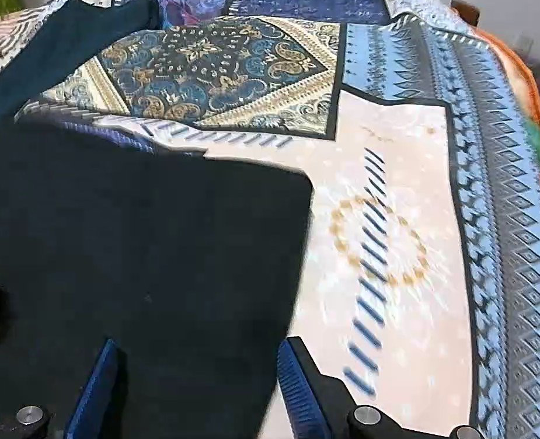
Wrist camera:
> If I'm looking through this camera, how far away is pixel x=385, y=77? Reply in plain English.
Roughly 0.278 metres.
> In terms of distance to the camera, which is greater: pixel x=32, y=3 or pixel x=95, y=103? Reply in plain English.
Pixel x=32, y=3 is further.
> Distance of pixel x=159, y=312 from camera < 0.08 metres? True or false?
false
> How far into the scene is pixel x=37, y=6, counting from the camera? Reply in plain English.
Maybe 1.216 metres.
